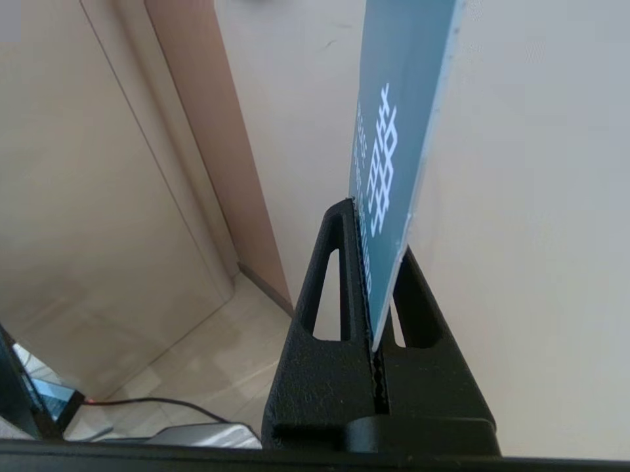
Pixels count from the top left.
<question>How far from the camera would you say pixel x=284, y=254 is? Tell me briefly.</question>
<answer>Somewhere near 0.716 m.</answer>
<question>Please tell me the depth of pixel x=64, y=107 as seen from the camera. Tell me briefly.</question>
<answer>The depth is 0.658 m.</answer>
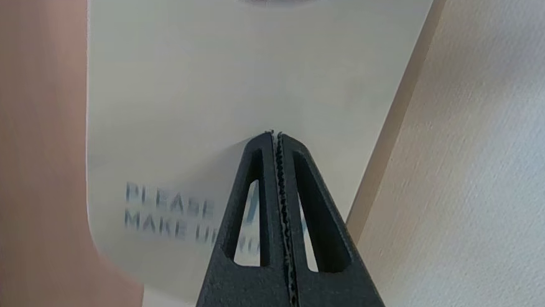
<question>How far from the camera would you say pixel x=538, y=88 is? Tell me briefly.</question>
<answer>Somewhere near 0.123 m.</answer>
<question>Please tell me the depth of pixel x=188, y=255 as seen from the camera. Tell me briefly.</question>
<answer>The depth is 0.144 m.</answer>
